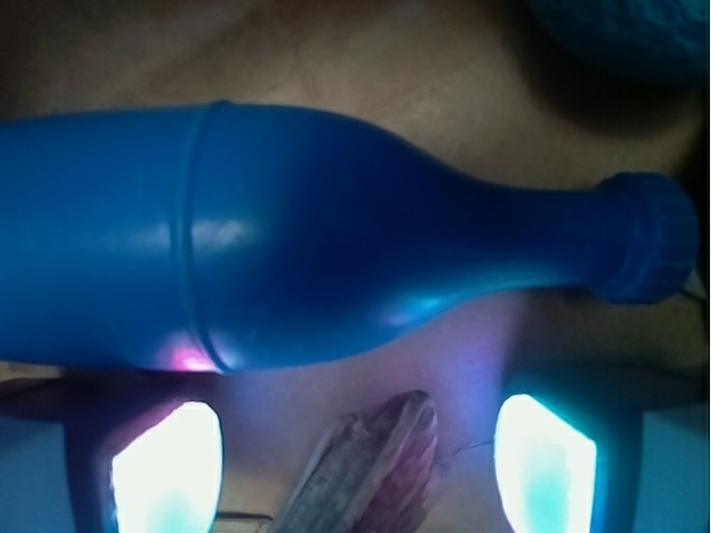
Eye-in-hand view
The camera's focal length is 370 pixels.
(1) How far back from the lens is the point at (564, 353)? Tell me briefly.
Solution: Roughly 7.4 cm from the viewpoint.
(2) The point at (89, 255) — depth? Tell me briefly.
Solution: Approximately 5.8 cm.
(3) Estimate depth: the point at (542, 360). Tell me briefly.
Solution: Roughly 7.5 cm from the viewpoint.
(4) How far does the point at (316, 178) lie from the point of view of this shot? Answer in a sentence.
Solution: The camera is 5.5 cm from the point at (316, 178).
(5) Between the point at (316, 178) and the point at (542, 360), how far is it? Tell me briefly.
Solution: Close to 6.0 cm.
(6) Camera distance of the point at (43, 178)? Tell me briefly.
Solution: Around 5.7 cm.
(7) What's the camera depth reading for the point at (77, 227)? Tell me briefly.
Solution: Looks like 5.7 cm.
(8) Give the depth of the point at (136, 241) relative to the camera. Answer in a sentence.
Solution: I'd say 5.7 cm.
